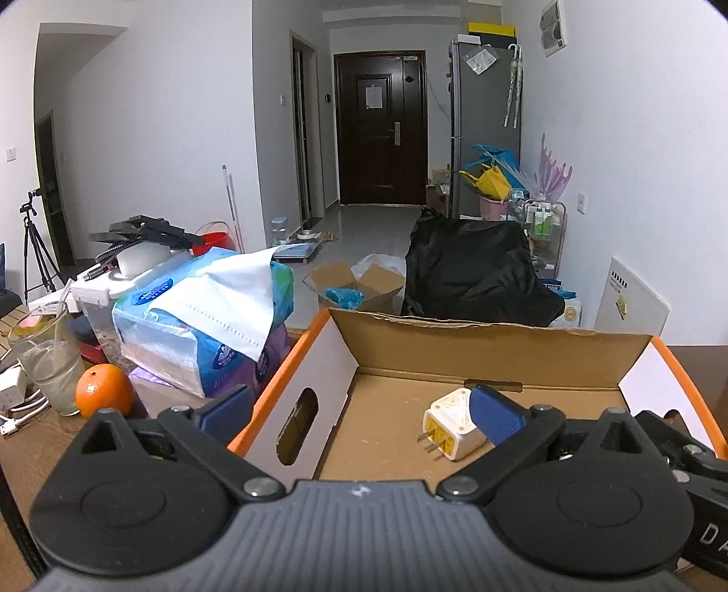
Query: Say the depth of the point at [460, 206].
Result: 262 cm.
Query: Please compare the point at [249, 309] and the point at [310, 47] and say which is nearer to the camera.
Result: The point at [249, 309].
Query: How far off is the point at [592, 199] from the point at [249, 309]?
Result: 154 cm.
Query: i need the depth for the point at [592, 199]
Result: 121 cm.
Query: Could you figure out which of the point at [354, 218] and the point at [216, 90] is farther away?
Result: The point at [354, 218].
Query: Tell me how far into the scene the point at [579, 344] sits, measured from the camera.
Result: 26 cm.
Query: What's the as-the-crow-flies distance from the point at [460, 206] to the point at [310, 47]?
Result: 242 cm.
